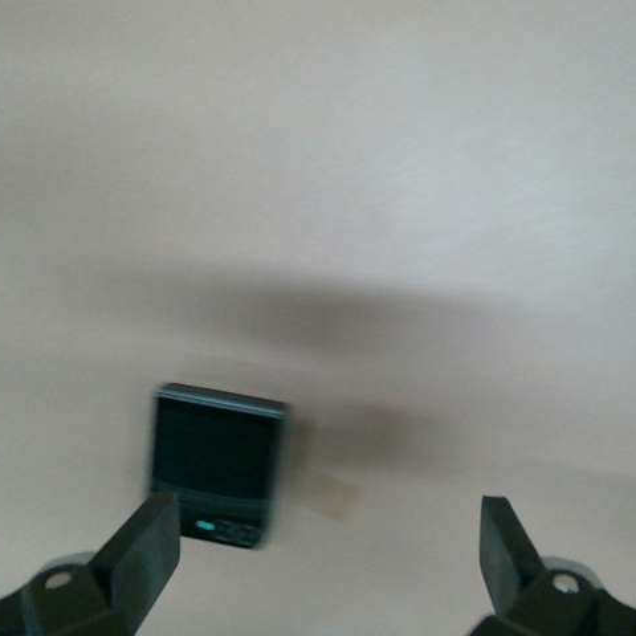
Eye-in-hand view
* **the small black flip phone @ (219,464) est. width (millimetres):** 69
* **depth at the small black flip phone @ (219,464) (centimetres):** 27.8
